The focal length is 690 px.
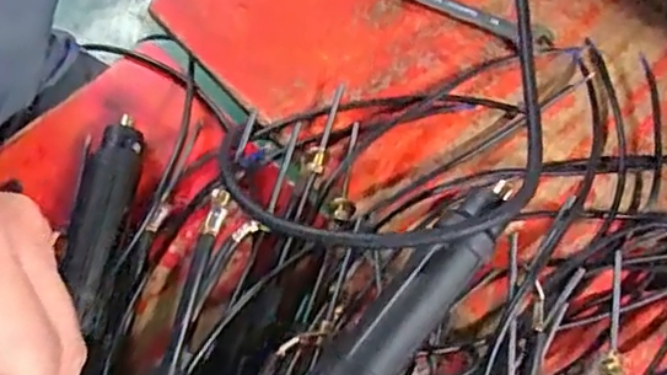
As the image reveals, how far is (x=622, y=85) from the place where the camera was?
1.348 feet

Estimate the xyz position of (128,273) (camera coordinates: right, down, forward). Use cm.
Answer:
(-10.2, 4.2, 35.7)

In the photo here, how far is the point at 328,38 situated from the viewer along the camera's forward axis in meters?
0.421

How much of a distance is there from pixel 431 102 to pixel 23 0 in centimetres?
29.6

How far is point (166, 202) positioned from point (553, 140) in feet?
0.737

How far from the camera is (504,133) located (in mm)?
399

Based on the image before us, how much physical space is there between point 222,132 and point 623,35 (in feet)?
0.841

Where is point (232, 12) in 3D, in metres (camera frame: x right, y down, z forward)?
(-0.062, -0.110, 0.426)

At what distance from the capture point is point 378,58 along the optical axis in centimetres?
41.8

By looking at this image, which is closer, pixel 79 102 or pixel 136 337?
pixel 136 337

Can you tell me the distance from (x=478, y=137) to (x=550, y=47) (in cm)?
7.7

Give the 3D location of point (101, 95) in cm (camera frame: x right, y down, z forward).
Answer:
(-13.7, -5.6, 41.3)

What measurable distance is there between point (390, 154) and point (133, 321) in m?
0.165

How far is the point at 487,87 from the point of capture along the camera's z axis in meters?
0.407

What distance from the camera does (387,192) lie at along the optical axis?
390 millimetres

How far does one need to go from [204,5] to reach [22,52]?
0.140 m

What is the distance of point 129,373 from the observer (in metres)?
0.368

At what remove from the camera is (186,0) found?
0.427 metres

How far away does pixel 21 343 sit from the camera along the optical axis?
21.8 centimetres
